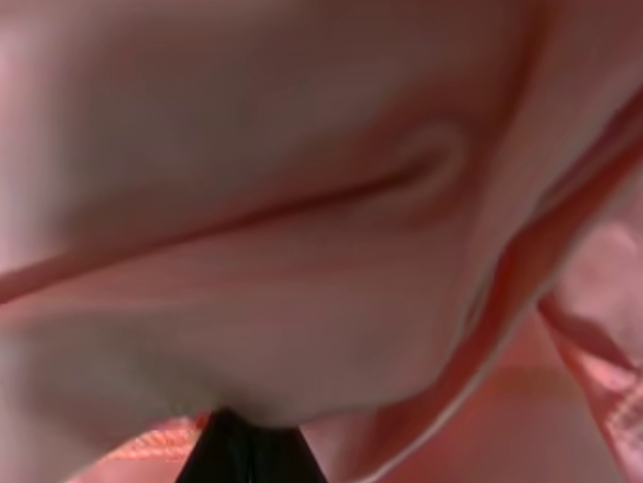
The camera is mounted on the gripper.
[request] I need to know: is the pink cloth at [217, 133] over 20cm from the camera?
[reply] No.
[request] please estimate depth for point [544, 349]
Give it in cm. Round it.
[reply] About 11cm.
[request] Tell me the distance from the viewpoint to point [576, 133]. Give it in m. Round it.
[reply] About 0.10m.
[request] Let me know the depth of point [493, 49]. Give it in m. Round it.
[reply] About 0.10m.
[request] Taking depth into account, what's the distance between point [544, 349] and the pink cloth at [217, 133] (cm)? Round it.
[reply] About 7cm.
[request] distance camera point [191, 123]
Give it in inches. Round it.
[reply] About 4in.
